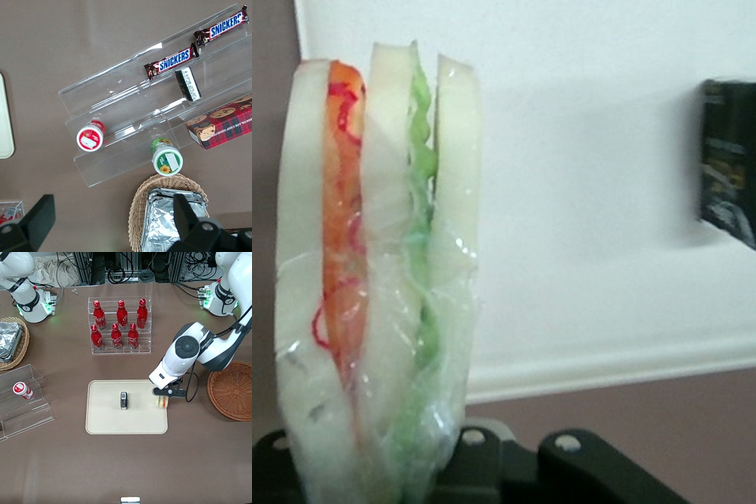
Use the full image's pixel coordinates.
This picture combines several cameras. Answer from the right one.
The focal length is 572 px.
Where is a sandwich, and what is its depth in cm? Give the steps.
Pixel: (378, 317)
Endpoints: (276, 295), (475, 301)
Span in the image = sqrt((475 - 276)**2 + (301 - 295)**2) = 199 px
True span ~ 3.7 cm
Distance = focal length * true span / span in the image = 572 * 3.7 / 199 = 10.6 cm
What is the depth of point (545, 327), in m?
0.293
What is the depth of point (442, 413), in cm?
10.4
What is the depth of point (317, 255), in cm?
10.5
